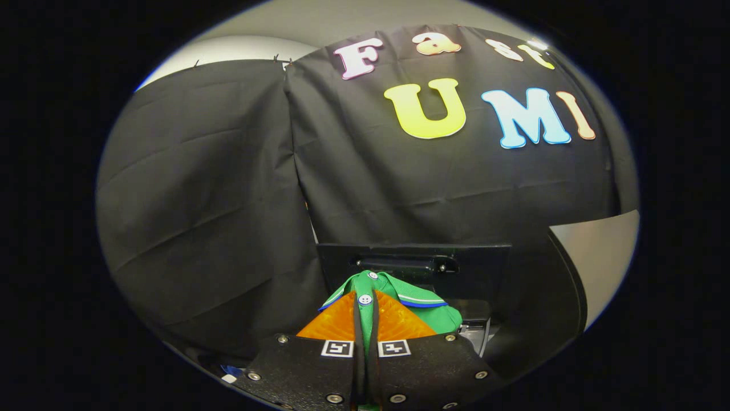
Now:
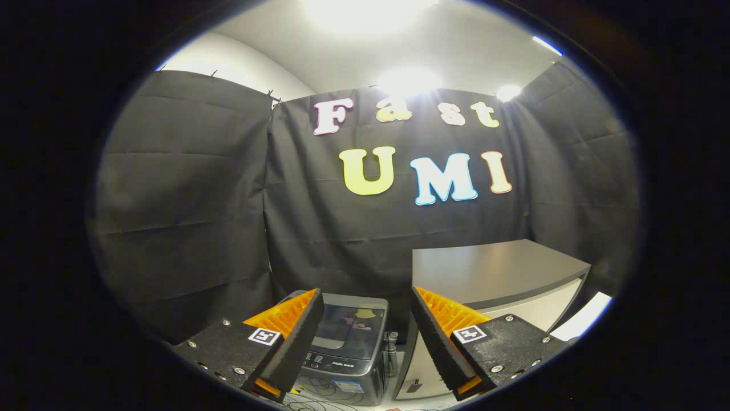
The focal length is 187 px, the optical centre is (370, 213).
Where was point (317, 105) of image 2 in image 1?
[337, 51]
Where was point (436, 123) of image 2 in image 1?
[493, 55]
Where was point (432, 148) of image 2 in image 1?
[502, 80]
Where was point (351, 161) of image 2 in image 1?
[402, 99]
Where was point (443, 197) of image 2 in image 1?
[535, 139]
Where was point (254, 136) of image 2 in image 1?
[268, 100]
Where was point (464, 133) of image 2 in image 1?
[529, 69]
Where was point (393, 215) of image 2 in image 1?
[475, 166]
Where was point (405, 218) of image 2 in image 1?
[489, 168]
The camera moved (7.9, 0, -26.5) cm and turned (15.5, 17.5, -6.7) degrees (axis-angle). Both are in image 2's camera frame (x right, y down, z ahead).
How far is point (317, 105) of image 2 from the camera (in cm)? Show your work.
Same point in image 1: (337, 51)
Lens distortion: too large to triangulate
Depth by eye ≈ 107.1 cm
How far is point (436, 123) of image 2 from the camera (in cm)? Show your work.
Same point in image 1: (493, 55)
Lens distortion: too large to triangulate
Depth by eye ≈ 100.4 cm
